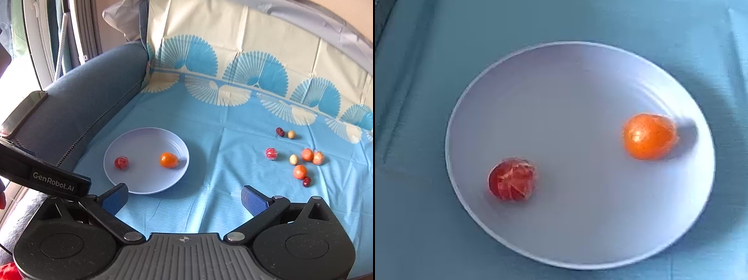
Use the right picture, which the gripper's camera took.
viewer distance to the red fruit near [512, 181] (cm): 33.2
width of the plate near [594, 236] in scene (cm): 19.6
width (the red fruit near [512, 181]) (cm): 3.4
